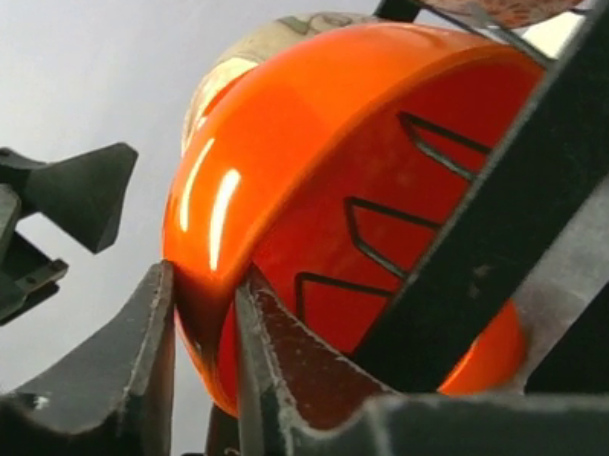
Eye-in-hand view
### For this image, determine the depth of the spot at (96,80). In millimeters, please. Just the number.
706

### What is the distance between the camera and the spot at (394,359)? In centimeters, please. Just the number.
12.5

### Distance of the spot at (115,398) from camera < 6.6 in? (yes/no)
yes

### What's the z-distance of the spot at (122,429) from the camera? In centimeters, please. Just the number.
6.0

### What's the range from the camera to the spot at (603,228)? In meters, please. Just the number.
0.503

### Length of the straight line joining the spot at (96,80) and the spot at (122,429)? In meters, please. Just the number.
0.706

